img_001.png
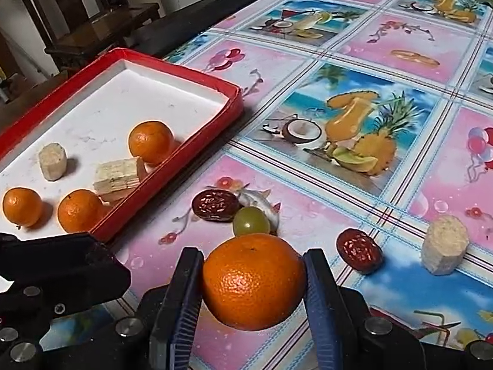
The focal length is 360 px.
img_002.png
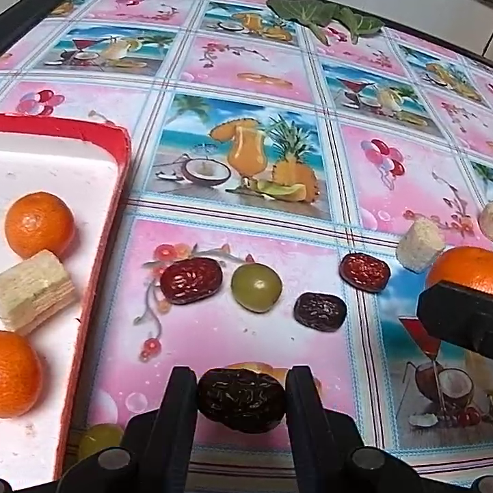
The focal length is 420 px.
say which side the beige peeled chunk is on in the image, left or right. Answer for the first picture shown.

right

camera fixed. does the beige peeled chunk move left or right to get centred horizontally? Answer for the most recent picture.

right

